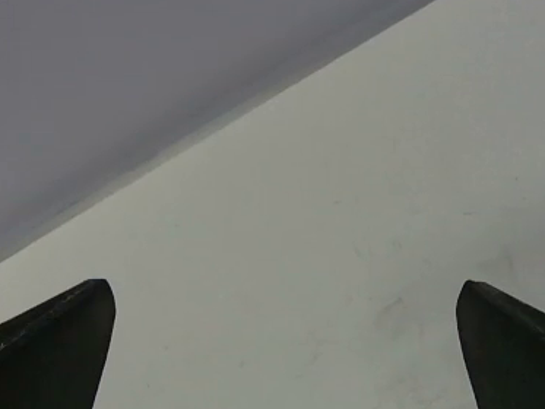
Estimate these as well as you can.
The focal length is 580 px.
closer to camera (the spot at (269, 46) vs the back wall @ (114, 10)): the back wall @ (114, 10)
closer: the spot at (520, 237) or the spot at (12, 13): the spot at (520, 237)
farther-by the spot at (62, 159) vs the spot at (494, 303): 559 mm
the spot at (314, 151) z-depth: 577 mm
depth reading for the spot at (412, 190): 510 mm
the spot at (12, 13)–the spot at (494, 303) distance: 524 mm
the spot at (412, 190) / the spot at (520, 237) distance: 101 mm
